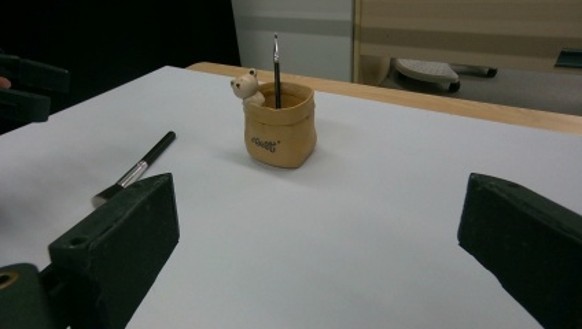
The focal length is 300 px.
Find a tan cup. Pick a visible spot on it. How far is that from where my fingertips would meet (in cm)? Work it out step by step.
Where the fingertips would meet: at (314, 181), depth: about 11.2 cm
Tan cup: at (279, 128), depth: about 30.7 cm
Forward = object depth - fingertip depth = 30.7 - 11.2 = 19.5 cm
Right of the fingertips: about -2.0 cm
Down from the fingertips: about -4.3 cm
Straight-line distance = sqrt(forward^2 + right^2 + down^2) = sqrt(19.5^2 + (-2.0)^2 + (-4.3)^2) = 20.1 cm
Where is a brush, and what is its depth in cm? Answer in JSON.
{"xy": [136, 172], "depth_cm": 35.1}
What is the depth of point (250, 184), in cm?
32.6
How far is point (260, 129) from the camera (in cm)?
31.7
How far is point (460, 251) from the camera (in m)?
0.235
